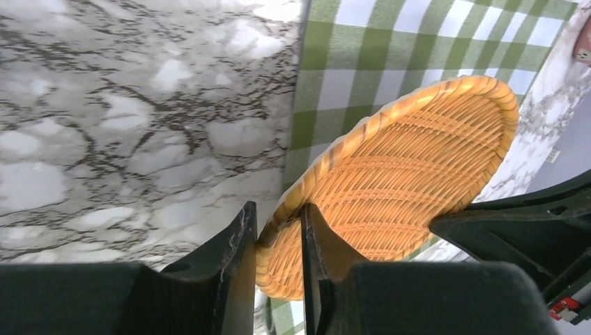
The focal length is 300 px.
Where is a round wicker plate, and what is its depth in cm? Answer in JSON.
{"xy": [401, 172], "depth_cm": 18.8}
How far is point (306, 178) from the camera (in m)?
0.134
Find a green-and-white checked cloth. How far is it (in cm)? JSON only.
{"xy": [385, 45], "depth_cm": 18.8}
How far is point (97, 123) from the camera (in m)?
0.119
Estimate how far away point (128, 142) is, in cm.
12.9
